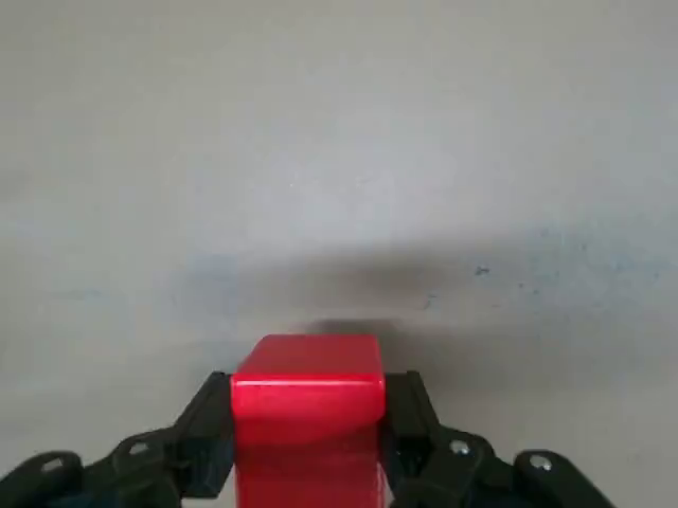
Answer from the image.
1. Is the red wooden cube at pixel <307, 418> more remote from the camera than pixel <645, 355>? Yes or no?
no
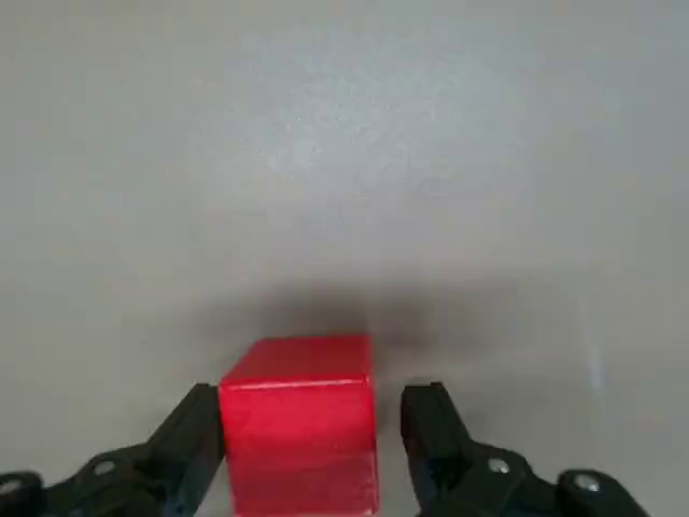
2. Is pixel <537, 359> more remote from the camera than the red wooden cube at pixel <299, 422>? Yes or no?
yes
